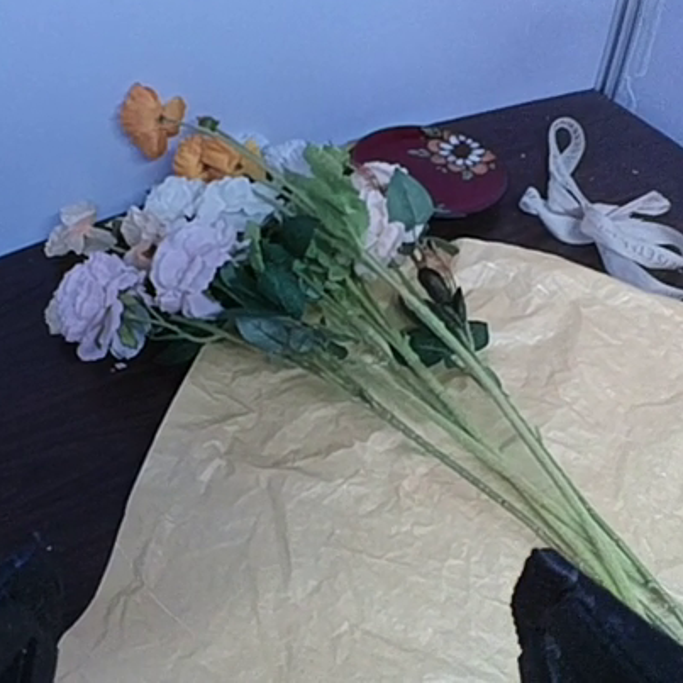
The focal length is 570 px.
distance from fingertips to the paper at pixel (294,548)? 22.8 centimetres
